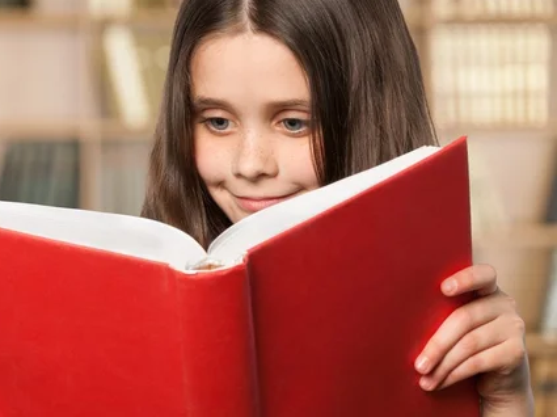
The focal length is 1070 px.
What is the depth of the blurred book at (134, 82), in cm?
371.3
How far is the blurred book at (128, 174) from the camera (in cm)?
375.8
